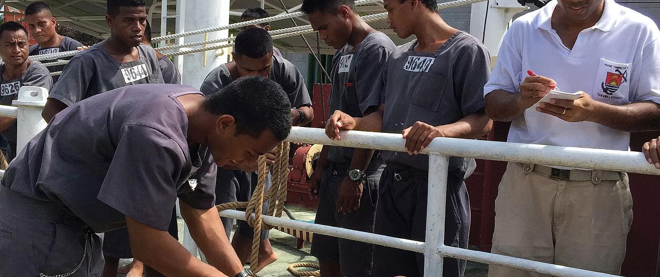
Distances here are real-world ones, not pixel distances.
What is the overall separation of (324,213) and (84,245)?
159 centimetres

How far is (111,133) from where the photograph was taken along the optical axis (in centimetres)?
221

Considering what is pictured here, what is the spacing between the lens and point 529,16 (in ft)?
9.32

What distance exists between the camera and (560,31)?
2734 millimetres

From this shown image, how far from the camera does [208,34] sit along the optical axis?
18.8 feet

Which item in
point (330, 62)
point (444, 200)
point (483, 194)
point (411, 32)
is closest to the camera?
point (444, 200)

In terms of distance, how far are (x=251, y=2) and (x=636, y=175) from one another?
30.7 feet

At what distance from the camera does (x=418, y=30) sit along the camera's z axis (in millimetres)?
3329

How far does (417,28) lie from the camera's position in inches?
131

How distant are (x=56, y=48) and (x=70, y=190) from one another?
4044 millimetres

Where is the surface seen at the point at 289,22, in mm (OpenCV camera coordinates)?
(-760, -2165, 13971)

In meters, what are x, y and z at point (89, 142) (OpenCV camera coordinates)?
(-0.72, 0.01, 2.24)

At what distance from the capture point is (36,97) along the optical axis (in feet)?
12.4

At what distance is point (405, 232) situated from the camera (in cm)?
336

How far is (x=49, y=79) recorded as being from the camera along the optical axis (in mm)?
4925

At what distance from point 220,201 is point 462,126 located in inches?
71.1

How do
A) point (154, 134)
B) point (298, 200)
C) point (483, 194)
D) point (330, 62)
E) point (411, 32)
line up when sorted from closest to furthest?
point (154, 134)
point (411, 32)
point (483, 194)
point (298, 200)
point (330, 62)

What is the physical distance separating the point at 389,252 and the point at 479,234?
2.40m

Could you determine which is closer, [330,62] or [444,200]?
[444,200]

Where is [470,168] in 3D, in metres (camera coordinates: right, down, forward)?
(0.61, 0.13, 3.30)

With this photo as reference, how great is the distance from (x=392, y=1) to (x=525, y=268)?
1481mm

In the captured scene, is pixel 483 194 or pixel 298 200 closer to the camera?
pixel 483 194

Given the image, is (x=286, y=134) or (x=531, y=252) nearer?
(x=286, y=134)
